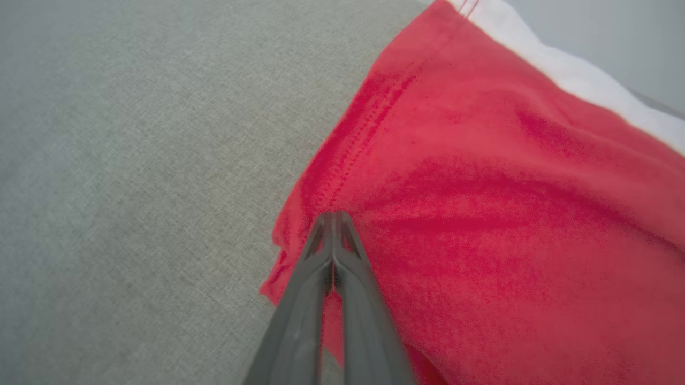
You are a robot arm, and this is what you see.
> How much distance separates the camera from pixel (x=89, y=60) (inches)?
approx. 8.0 in
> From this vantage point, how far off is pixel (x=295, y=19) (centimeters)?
approx. 21.5 cm
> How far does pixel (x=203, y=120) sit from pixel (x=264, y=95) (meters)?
approx. 0.043 m
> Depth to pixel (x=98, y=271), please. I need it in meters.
approx. 0.133 m
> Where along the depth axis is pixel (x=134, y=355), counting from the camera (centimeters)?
approx. 11.8 cm
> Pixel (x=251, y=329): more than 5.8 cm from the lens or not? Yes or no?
yes
